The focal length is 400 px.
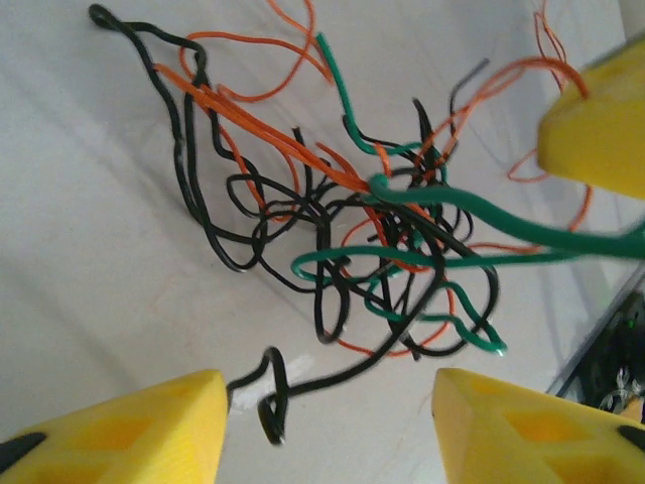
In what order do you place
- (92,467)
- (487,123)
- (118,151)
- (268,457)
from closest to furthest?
(92,467), (118,151), (268,457), (487,123)

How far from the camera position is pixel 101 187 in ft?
0.392

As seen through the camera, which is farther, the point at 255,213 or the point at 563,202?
the point at 563,202

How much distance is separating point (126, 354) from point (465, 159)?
219mm

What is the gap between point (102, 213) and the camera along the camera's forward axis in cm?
11.9

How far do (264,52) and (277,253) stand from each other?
0.083 m

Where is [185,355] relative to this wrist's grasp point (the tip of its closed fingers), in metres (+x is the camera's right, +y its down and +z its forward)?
(-0.047, 0.003, 0.037)

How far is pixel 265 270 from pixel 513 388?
9.8 centimetres

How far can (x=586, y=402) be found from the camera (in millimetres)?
339

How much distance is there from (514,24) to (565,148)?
0.927ft

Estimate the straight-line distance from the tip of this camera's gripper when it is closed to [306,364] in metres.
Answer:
0.070

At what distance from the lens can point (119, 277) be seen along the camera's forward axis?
0.120m

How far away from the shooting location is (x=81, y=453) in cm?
6.1

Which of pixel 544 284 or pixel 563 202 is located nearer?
pixel 544 284

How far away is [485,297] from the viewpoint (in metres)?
0.251

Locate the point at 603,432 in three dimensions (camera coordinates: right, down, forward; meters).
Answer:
(0.045, 0.031, 0.063)

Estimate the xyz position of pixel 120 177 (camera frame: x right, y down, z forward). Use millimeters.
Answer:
(-63, -20, 123)

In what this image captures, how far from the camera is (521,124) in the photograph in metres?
0.312

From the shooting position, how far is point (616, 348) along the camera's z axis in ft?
1.222

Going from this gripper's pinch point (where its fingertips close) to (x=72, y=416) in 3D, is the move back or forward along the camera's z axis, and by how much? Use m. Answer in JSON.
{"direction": "back", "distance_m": 0.023}

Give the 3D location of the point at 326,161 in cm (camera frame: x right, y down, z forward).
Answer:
(0.1, -3.5, 17.6)

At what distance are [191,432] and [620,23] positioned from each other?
725mm

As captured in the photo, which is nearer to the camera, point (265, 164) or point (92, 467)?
point (92, 467)

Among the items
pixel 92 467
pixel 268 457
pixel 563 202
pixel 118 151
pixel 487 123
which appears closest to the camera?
pixel 92 467

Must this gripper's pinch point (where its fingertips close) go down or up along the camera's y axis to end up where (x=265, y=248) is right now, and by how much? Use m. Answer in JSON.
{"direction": "up", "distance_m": 0.032}

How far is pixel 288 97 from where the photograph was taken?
168mm

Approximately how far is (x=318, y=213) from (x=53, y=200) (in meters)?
0.092
